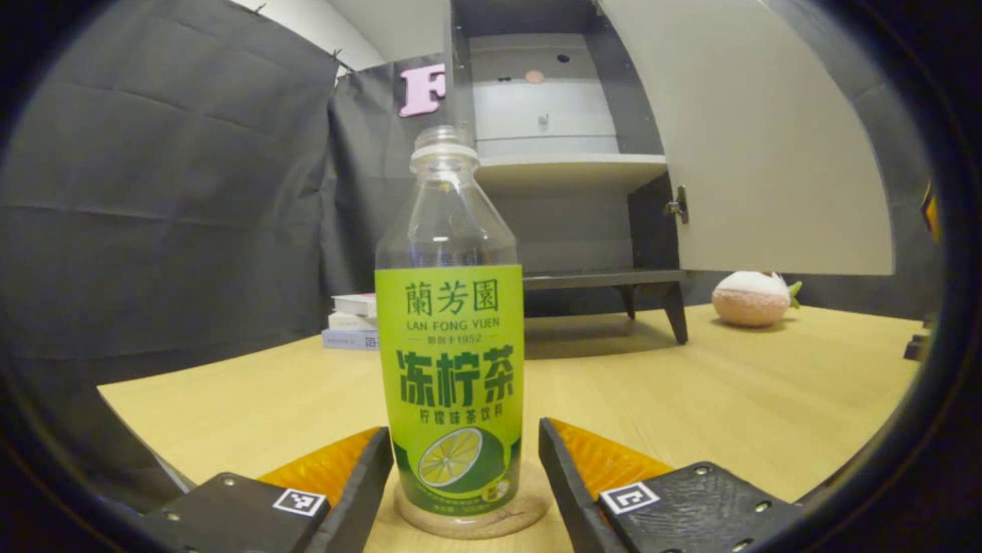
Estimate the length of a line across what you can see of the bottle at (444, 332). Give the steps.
True size ≈ 5.7 cm
Endpoints: (378, 339), (524, 324)
Size in the image = √((524 − 378)² + (339 − 324)²) = 147 px
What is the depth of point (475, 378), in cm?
10.9
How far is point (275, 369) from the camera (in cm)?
42.5
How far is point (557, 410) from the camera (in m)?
0.278
